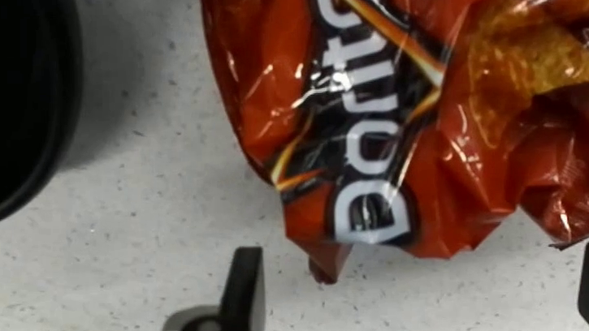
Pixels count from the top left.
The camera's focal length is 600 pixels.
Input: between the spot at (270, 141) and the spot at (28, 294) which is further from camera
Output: the spot at (28, 294)
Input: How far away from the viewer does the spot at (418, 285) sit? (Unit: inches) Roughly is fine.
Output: 10 inches
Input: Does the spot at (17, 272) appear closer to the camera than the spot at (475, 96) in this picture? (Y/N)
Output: N
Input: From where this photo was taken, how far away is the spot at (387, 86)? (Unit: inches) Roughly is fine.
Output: 6 inches
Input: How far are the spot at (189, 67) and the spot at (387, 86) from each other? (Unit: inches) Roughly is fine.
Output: 3 inches
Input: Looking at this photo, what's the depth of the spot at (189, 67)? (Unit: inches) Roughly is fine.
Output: 8 inches
